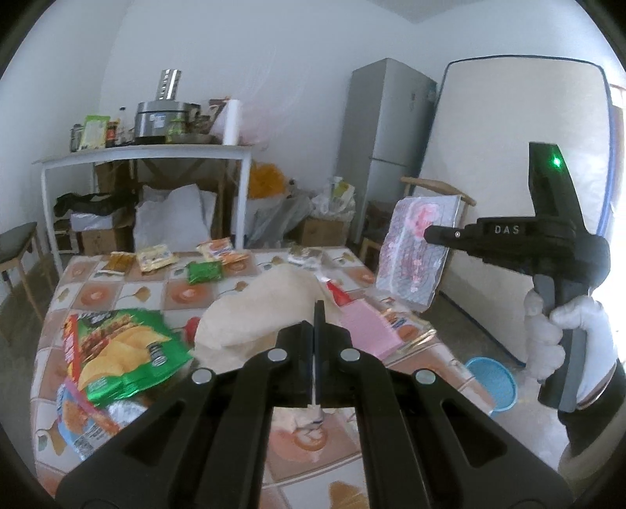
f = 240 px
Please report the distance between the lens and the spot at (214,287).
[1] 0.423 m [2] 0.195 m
[1] 0.423 m

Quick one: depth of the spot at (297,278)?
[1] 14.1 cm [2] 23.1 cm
[1] 14.1 cm

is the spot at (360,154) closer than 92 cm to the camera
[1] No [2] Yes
[1] No

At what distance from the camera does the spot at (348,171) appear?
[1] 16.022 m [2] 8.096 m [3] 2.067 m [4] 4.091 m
[3] 2.067 m

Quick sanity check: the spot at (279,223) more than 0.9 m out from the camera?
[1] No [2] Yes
[2] Yes

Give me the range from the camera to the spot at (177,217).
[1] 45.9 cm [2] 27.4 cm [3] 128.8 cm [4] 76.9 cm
[3] 128.8 cm

